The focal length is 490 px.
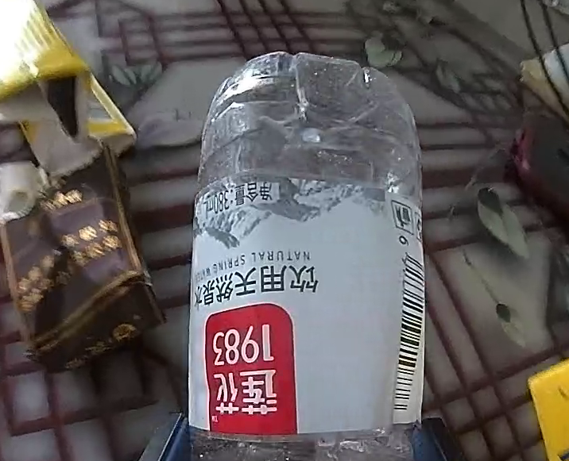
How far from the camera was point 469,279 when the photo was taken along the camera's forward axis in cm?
21.3

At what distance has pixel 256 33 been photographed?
283mm

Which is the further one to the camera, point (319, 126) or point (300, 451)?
point (319, 126)

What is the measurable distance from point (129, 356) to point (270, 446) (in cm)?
9.1

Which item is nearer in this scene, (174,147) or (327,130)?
(327,130)

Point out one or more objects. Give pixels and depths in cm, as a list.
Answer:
- dark brown packet (79, 265): 13.8 cm
- torn yellow box (39, 67): 16.0 cm

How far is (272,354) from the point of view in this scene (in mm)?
89

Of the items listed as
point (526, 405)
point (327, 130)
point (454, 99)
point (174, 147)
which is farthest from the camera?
point (454, 99)

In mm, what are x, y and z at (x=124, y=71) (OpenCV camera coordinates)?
(-84, -86, 240)

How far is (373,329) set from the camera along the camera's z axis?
0.304ft

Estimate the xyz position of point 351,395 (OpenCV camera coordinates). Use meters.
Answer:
(0.013, 0.031, 0.088)

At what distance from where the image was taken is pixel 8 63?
159 millimetres

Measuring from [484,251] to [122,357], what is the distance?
0.17 metres

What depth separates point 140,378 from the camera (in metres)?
0.16

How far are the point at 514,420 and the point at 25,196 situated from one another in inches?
8.56

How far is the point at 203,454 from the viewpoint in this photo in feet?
0.30

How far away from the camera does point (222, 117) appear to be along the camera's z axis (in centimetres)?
11.2

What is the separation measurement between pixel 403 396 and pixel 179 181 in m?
0.14
